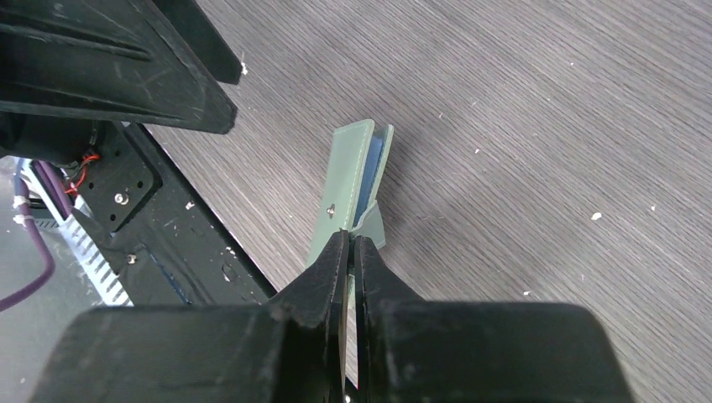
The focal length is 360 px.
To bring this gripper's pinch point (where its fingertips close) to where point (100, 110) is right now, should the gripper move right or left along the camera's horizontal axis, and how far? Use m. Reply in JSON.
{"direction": "left", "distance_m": 0.085}

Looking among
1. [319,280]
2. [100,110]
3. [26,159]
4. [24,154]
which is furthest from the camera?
[26,159]

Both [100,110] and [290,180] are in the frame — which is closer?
[100,110]

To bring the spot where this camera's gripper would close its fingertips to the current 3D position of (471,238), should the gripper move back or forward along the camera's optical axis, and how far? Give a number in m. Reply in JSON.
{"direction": "forward", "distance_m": 0.086}

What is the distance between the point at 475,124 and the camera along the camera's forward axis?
24.0 centimetres

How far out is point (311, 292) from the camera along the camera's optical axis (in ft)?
0.283

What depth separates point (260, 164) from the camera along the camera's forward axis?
0.285m

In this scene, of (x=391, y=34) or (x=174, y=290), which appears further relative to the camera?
(x=174, y=290)

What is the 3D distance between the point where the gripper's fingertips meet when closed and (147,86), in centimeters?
9.5

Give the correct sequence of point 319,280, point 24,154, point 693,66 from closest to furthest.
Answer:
1. point 319,280
2. point 693,66
3. point 24,154

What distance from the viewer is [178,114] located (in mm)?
135

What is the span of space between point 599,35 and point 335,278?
0.236 meters

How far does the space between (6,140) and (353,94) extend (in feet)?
0.822

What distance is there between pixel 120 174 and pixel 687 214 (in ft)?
1.345

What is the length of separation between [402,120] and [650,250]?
16.8 cm

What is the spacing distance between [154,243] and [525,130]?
0.301m

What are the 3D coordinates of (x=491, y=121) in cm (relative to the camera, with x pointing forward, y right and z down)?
(23.7, 8.7, -5.4)

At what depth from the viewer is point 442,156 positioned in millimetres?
245

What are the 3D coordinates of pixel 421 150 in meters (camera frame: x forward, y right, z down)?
(0.249, 0.044, -0.036)

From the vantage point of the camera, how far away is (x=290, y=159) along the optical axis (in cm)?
27.8

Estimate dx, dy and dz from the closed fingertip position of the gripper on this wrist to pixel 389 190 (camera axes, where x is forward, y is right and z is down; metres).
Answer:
(0.104, 0.025, -0.026)

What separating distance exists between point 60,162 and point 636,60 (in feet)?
1.446

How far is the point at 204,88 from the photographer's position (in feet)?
0.439

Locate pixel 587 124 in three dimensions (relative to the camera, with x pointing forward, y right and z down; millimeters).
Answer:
(221, 140, -48)

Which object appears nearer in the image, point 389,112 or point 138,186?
point 389,112

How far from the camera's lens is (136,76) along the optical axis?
0.125 m

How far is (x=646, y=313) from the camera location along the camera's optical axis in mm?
205
